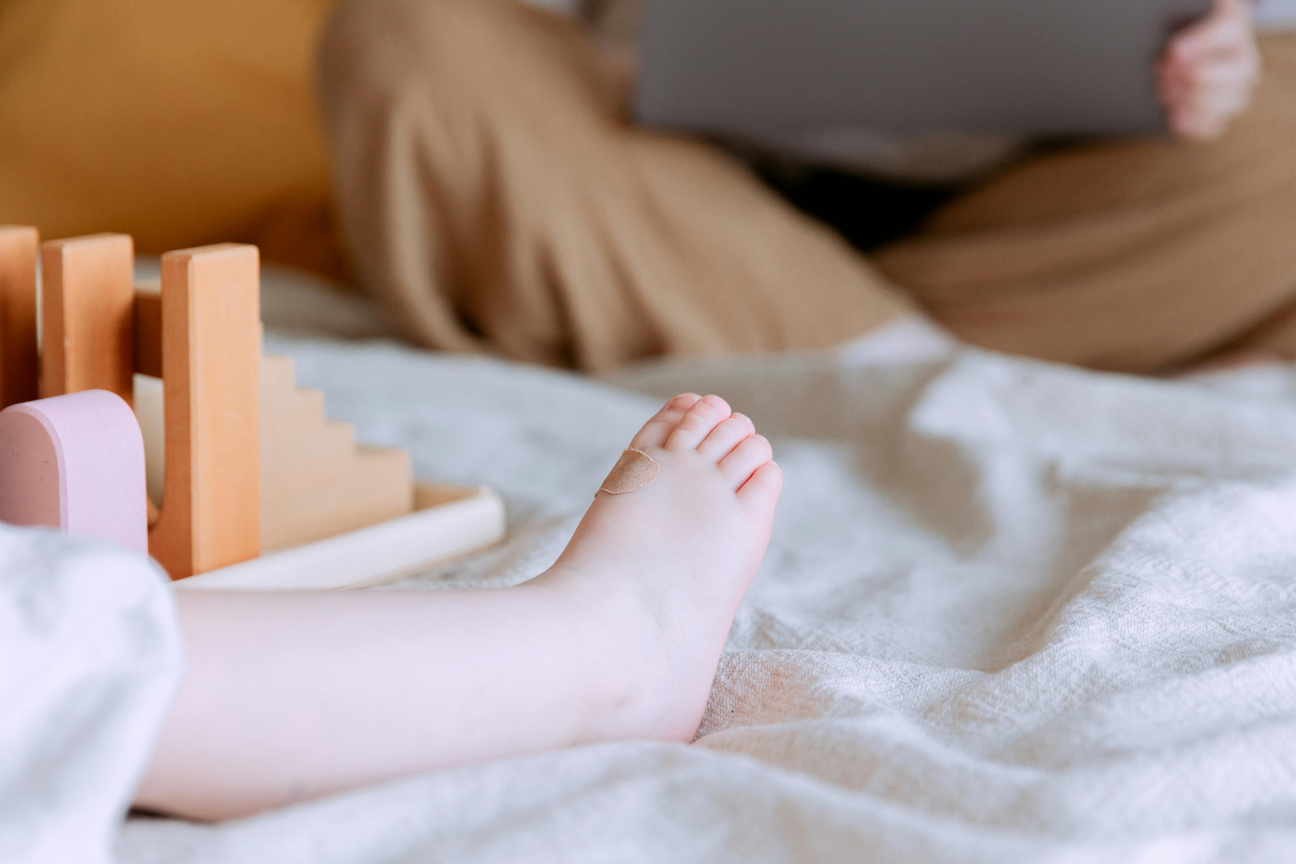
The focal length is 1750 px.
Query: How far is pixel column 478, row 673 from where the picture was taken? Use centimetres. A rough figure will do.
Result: About 58 centimetres
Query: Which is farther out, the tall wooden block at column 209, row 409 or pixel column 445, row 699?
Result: The tall wooden block at column 209, row 409
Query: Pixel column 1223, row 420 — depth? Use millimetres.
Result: About 952 millimetres
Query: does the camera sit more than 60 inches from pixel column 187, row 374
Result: Nope
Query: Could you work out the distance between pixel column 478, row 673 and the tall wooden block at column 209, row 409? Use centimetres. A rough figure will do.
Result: About 17 centimetres
